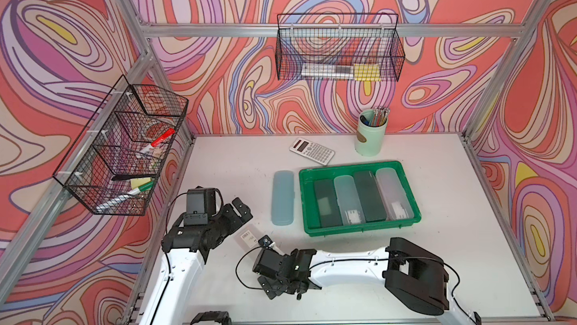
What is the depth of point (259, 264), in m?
0.659
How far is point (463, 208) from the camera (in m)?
1.015
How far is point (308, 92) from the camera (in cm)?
111.8
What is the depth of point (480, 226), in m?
0.969
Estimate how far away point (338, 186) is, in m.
1.052
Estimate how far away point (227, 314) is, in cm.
69.6
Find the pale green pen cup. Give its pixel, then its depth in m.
(370, 140), 1.099 m
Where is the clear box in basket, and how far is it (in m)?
(312, 70), 0.832 m
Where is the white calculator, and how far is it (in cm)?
(320, 154), 115.0 cm
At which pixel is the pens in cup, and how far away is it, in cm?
(380, 115), 106.2 cm
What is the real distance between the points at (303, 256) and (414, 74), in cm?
76.2
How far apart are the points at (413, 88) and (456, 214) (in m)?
0.484
